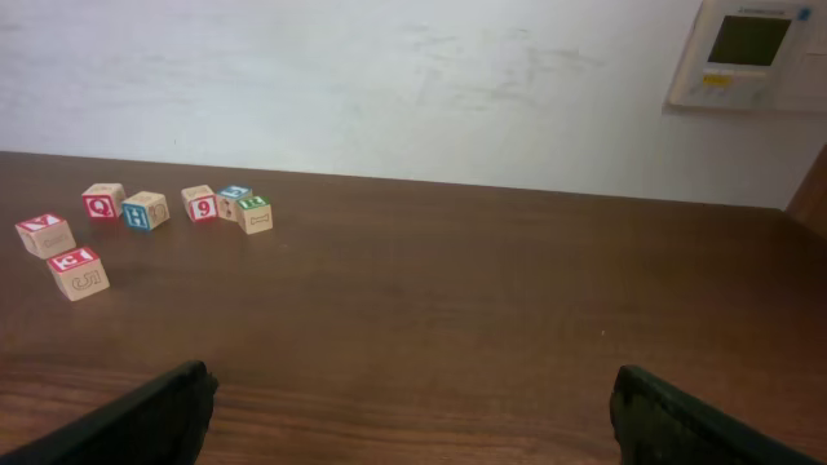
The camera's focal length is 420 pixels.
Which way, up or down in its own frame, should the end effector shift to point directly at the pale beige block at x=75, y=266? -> down
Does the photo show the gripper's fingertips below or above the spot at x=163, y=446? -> above
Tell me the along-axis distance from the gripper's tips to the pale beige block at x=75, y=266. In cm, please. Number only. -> 22.9
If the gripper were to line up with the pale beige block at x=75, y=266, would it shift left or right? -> left
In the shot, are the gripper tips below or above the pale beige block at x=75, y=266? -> below
